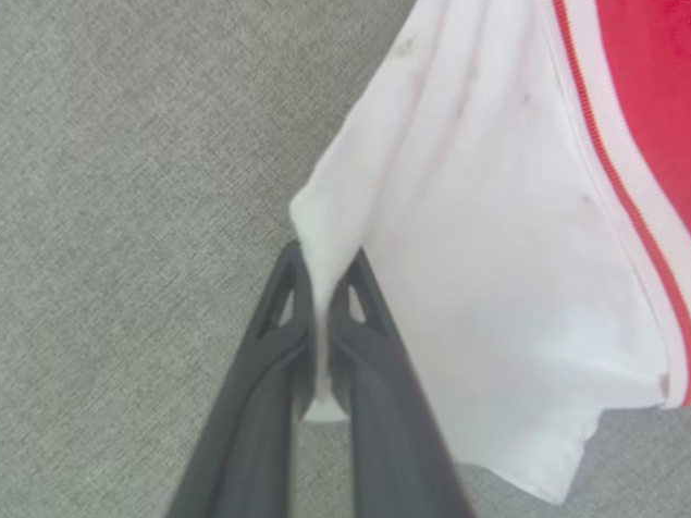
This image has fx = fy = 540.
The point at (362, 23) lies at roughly 0.171 m from the camera.
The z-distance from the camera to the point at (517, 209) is 0.156 m.
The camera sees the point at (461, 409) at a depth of 0.161 m.
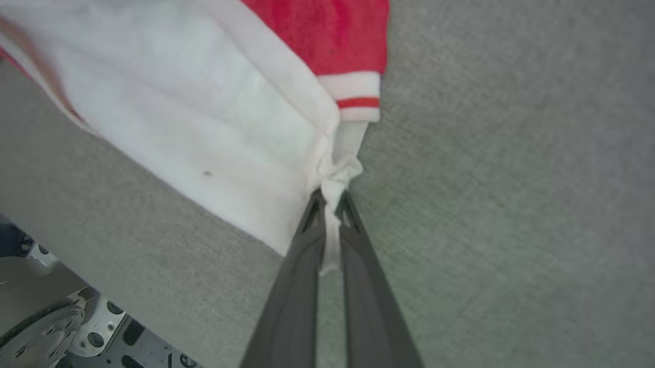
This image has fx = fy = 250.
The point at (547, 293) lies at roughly 0.107 m from the camera.
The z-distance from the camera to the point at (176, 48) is 0.102 m.
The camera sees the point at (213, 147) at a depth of 0.109 m.
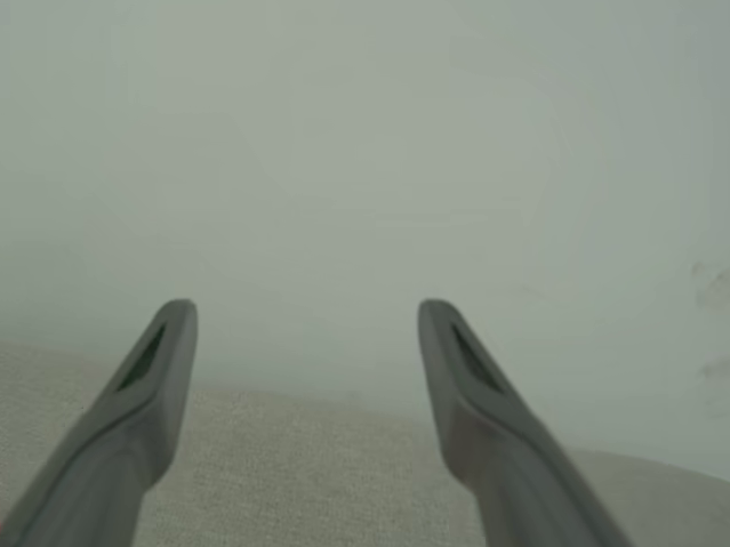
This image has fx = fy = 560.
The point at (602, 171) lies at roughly 0.531 m from the camera.
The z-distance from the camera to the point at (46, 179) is 0.548 m.
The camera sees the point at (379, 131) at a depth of 0.526 m.
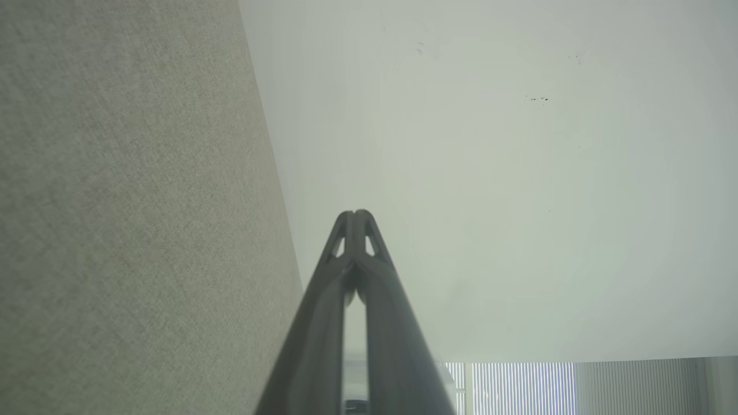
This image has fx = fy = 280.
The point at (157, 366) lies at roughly 0.172 m from the camera.
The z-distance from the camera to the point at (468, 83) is 0.475 m.
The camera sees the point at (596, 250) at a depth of 0.605 m.
